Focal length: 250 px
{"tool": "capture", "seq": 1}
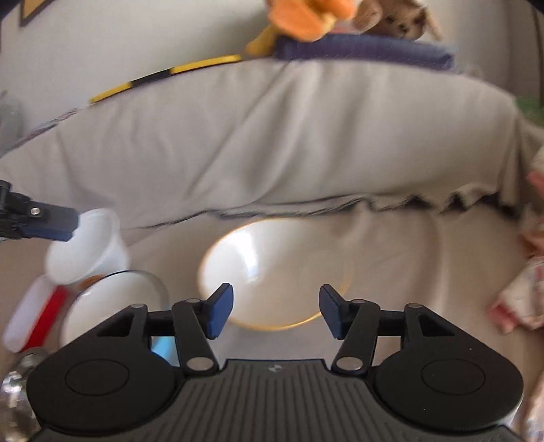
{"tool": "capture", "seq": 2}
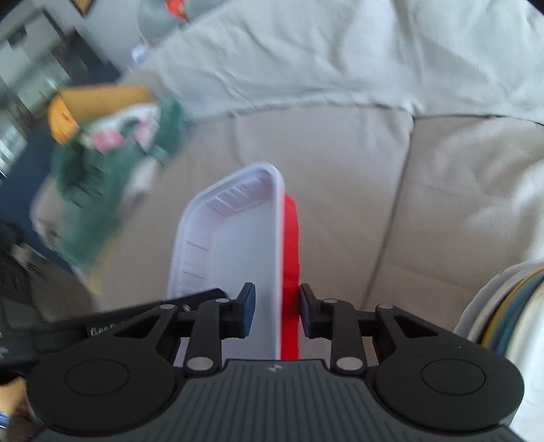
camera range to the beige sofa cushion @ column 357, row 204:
31.5 cm
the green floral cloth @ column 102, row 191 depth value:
56.0 cm
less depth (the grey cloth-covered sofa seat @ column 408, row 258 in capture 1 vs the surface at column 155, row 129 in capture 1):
the grey cloth-covered sofa seat @ column 408, row 258 in capture 1
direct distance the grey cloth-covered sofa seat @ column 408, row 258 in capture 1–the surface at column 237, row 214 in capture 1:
29.6 cm
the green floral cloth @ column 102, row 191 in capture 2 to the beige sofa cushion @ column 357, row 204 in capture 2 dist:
61.9 cm
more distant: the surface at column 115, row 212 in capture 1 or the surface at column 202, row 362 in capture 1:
the surface at column 115, row 212 in capture 1
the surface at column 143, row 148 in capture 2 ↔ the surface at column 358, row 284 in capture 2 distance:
53.9 cm
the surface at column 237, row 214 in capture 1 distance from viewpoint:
45.3 cm
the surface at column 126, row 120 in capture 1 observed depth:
38.7 cm
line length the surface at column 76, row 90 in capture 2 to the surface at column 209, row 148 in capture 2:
70.9 cm
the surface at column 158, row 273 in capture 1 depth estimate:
34.6 cm
